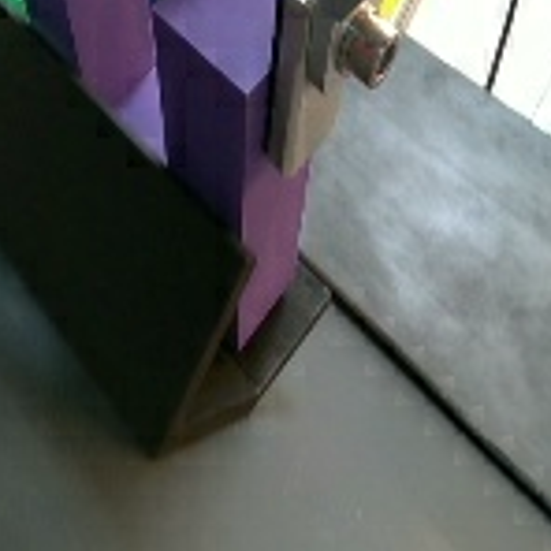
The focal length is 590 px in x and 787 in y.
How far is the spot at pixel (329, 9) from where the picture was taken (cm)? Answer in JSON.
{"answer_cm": 10.7}
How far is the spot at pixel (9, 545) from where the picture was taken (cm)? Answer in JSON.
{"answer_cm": 10.9}
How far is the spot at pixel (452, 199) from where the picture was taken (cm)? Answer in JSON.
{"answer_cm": 41.4}
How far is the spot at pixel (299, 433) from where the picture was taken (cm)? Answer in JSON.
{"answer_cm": 22.1}
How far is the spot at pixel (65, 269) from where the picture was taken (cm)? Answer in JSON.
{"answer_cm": 16.7}
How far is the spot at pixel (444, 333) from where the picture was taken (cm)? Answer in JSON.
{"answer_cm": 36.9}
